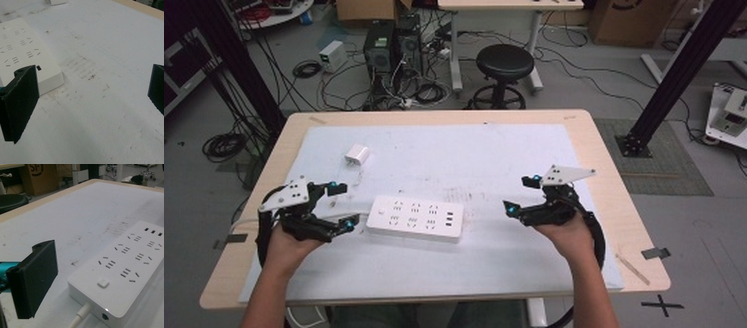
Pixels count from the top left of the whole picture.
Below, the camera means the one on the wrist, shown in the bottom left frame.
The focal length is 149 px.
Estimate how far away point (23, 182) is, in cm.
241.1
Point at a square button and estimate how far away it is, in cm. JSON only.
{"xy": [103, 284], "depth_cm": 18.5}
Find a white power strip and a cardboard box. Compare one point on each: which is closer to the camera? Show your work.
White power strip: at (126, 266), depth ~ 21.3 cm
Cardboard box: at (41, 177), depth ~ 240.6 cm
Comparison: 21.3 < 240.6
Closer to the camera: white power strip
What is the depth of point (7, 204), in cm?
105.5
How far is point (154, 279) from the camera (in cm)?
23.2
